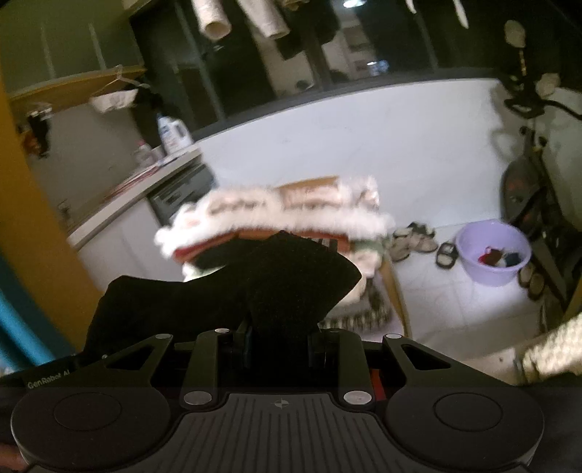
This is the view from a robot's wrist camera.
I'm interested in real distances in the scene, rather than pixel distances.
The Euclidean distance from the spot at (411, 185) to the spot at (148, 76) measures 210 centimetres.
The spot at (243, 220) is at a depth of 49 centimetres.
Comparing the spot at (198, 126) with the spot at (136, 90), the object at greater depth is the spot at (198, 126).
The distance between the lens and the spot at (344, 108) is 143 centimetres.
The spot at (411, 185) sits 158 centimetres from the camera.
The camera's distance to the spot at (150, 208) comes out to 133 centimetres.
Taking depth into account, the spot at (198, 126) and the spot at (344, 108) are 107 centimetres apart.
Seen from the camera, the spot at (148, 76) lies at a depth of 164 centimetres.
